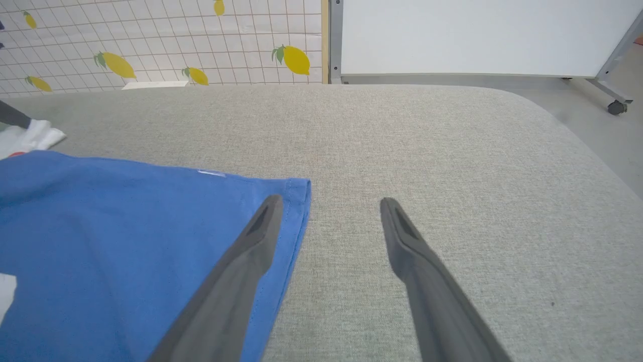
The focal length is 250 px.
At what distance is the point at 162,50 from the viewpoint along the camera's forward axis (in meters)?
0.69

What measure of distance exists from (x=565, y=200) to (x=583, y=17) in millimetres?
997

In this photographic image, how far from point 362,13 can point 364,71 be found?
0.602 ft

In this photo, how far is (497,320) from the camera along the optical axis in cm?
14.4

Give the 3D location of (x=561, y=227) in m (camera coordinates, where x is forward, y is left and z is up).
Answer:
(0.188, -0.191, -0.037)

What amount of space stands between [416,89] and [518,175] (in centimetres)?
16.3

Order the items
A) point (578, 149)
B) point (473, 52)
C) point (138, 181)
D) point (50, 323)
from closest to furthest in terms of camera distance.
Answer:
point (50, 323)
point (138, 181)
point (578, 149)
point (473, 52)

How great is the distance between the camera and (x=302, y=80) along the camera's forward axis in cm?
74.9

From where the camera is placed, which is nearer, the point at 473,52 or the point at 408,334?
the point at 408,334

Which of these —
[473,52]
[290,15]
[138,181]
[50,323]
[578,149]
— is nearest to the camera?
[50,323]

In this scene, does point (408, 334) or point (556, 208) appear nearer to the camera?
point (408, 334)

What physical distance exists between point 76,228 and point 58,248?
0.02 metres

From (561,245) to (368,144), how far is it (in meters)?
0.17

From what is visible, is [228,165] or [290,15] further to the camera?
[290,15]

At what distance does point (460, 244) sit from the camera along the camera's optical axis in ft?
0.58

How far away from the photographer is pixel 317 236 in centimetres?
17.8

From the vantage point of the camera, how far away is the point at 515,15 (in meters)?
0.75

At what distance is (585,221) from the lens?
193mm

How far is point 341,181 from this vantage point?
21.3cm

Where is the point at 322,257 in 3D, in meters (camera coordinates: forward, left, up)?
(0.167, -0.001, -0.052)

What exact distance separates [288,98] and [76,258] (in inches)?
9.56

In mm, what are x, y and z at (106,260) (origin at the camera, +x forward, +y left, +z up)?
(158, 141, -53)

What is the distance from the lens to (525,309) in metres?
0.15
